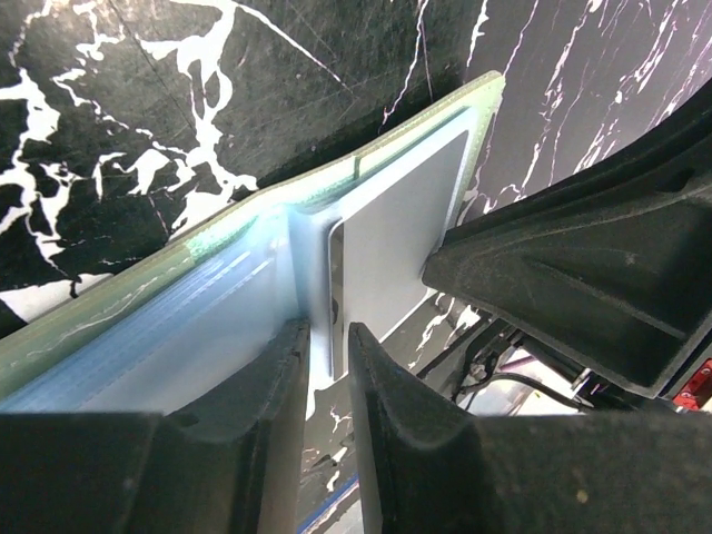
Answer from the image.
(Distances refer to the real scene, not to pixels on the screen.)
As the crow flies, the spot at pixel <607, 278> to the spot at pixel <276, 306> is 9.8 centimeters.
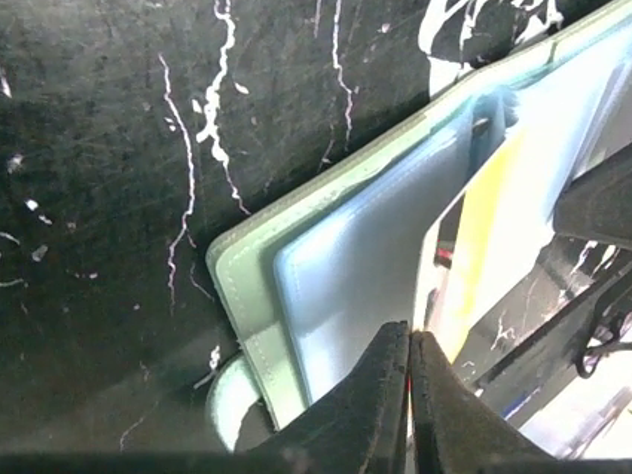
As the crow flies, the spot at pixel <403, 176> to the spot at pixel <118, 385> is 7.5 centimeters.
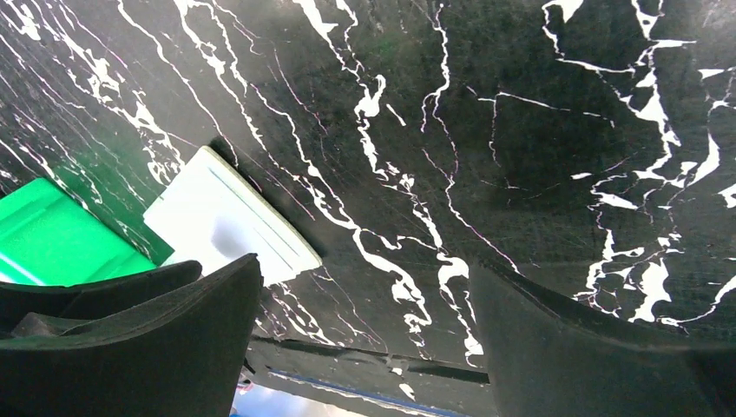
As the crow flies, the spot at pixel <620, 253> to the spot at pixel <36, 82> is 37.4 centimeters.
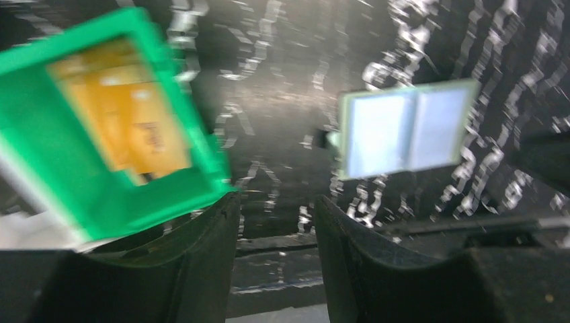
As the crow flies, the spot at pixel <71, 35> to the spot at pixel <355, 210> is 33.6 centimeters.
